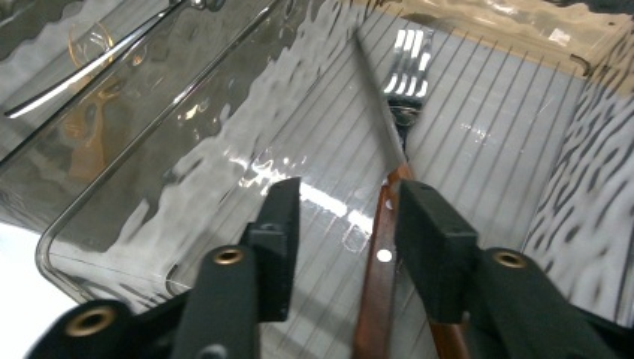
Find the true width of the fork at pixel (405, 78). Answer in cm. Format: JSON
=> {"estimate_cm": 2.8}
